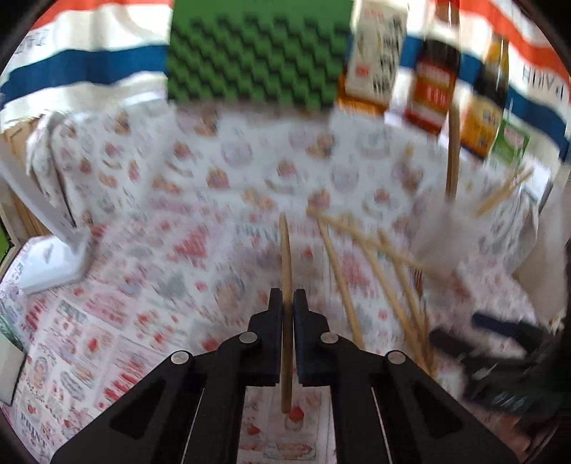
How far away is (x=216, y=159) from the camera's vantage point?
0.788ft

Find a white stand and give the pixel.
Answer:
[54,250]

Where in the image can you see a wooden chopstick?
(286, 257)

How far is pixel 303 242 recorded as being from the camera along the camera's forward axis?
0.836 feet

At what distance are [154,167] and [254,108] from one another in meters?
0.152

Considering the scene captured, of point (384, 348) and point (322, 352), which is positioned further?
point (384, 348)

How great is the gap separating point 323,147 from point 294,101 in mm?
67

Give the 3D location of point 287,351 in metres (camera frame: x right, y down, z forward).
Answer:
(0.002, 0.063, 0.111)

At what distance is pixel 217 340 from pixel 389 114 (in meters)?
0.340

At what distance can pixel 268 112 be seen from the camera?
0.664 feet

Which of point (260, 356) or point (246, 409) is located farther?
point (246, 409)

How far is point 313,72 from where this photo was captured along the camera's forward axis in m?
0.156

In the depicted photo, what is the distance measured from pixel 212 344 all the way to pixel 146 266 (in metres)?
0.110

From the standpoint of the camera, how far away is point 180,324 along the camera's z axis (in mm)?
157

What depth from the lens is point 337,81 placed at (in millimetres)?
160

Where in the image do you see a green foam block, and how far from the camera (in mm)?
(257, 54), 143 mm

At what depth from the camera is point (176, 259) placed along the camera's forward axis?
207 millimetres

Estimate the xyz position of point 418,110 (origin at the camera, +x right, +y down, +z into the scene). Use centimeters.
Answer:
(17.7, -16.9, 21.4)

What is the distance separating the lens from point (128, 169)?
24.2 cm

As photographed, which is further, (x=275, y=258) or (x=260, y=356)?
(x=275, y=258)
